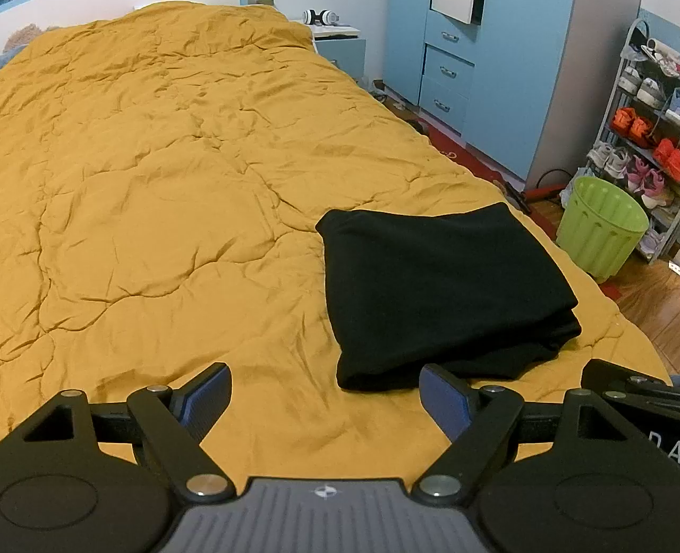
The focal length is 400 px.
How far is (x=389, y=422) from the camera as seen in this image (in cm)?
27.7

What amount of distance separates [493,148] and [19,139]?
1.639 meters

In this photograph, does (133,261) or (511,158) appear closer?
(133,261)

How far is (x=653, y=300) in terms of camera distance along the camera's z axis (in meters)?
1.125

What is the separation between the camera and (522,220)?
49.0cm

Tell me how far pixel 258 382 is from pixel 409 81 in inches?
76.64

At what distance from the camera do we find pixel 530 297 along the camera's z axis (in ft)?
1.014

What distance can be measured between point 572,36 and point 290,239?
1241 mm

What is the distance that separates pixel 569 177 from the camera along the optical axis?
1.485 m

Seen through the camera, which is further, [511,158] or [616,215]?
[511,158]

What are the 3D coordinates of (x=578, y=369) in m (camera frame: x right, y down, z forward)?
(0.210, 0.081, 0.298)

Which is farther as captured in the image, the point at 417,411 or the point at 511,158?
the point at 511,158

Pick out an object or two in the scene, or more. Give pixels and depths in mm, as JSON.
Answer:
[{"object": "folded black fabric pants", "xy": [445, 293], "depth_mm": 325}]

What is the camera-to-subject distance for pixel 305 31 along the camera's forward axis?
1168 mm

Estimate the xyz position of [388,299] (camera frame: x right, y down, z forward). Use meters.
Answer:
(0.039, 0.019, 0.321)

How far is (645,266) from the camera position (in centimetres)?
123.9

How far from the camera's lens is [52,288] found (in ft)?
1.273

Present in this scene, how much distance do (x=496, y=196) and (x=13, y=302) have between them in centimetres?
65.4
